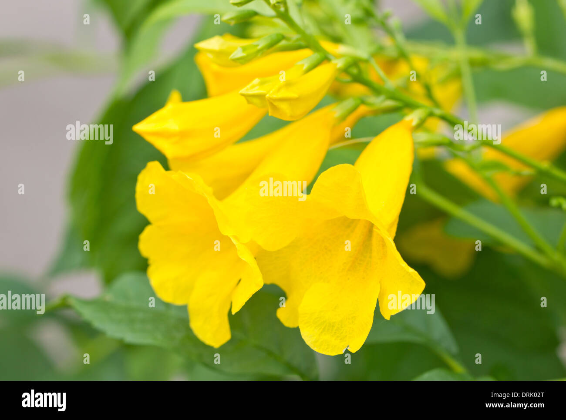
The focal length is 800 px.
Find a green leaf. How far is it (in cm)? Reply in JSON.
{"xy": [122, 169], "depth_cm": 17.9}
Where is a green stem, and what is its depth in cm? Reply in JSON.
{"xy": [483, 226], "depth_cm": 14.9}
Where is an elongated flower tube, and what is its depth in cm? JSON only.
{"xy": [215, 227], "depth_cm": 13.4}
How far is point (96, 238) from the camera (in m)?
0.182
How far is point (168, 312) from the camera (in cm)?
14.3
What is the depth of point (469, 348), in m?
0.174
